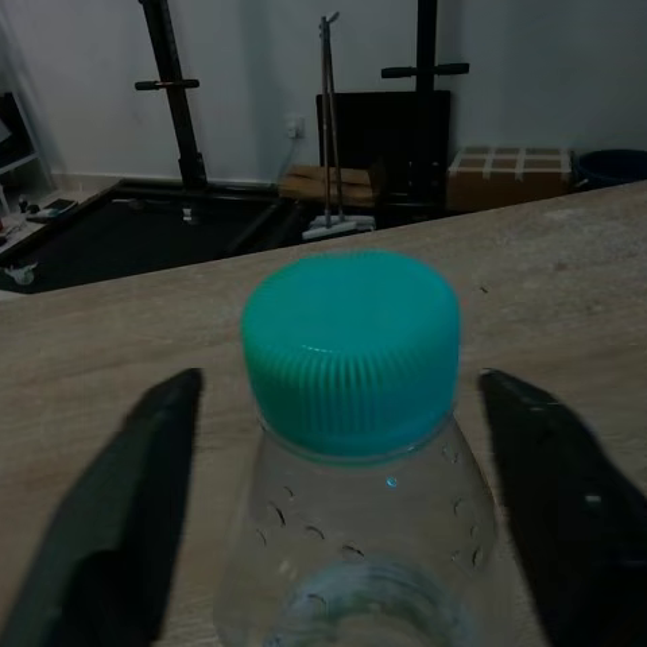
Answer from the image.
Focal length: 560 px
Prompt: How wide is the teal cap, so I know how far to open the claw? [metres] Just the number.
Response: 0.028

